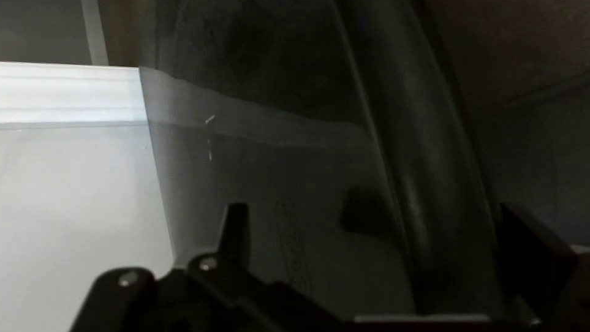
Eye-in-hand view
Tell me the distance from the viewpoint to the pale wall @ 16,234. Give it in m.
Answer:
0.368
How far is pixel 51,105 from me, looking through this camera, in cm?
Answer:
40.4
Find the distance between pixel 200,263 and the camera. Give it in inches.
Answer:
4.5
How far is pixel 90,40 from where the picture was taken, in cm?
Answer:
232.6
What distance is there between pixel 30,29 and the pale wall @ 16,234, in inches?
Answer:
86.5
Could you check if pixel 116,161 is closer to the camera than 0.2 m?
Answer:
no
